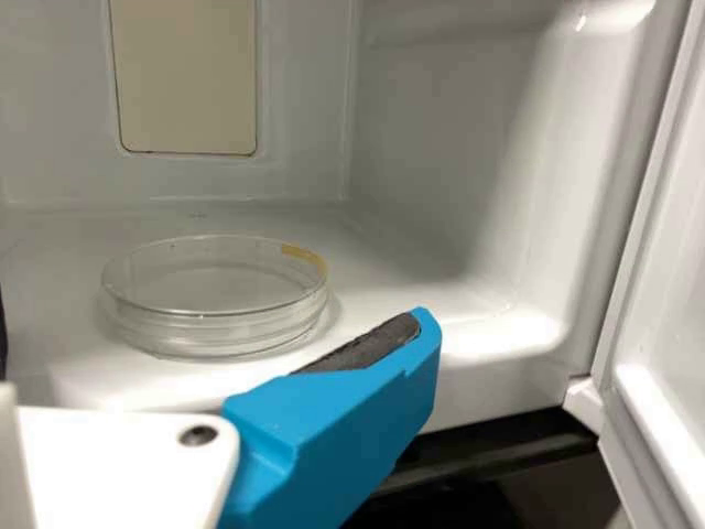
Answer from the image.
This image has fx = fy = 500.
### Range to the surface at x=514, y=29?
Its depth is about 23.4 cm.

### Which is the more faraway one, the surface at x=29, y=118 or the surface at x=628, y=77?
It's the surface at x=29, y=118.

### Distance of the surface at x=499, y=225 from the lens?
Estimated at 24.8 cm.

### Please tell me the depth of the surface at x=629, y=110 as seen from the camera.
18.0 cm from the camera.

